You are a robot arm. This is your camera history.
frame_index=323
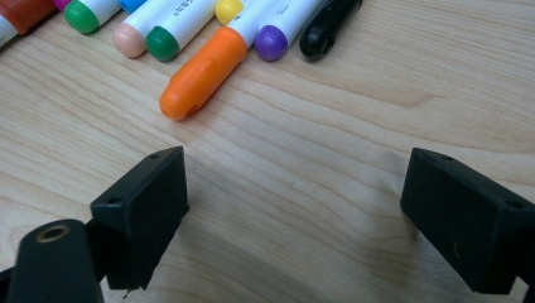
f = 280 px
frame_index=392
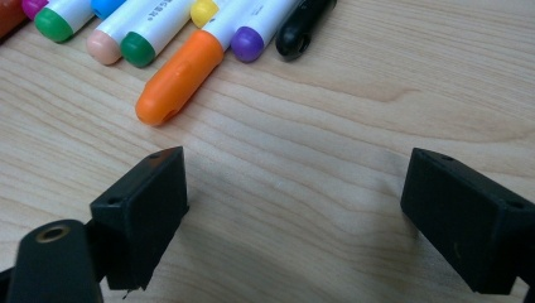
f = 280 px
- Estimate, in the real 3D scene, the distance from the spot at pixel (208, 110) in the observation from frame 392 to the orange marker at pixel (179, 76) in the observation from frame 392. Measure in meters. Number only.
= 0.019
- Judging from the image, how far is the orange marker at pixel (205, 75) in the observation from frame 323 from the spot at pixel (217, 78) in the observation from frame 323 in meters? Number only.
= 0.006
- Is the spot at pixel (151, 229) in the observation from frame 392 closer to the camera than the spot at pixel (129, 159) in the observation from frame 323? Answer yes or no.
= Yes.
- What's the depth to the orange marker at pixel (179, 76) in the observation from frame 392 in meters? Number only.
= 0.113
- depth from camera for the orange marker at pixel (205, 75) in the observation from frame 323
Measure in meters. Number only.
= 0.114
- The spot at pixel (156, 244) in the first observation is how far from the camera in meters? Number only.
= 0.070
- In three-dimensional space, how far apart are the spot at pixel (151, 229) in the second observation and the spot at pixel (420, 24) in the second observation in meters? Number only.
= 0.163
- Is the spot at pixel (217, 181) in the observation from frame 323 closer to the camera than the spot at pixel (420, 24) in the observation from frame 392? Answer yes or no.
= Yes.
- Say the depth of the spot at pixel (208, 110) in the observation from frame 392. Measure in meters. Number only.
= 0.123
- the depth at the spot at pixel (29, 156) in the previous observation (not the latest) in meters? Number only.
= 0.113
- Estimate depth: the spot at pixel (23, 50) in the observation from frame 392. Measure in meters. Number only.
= 0.140
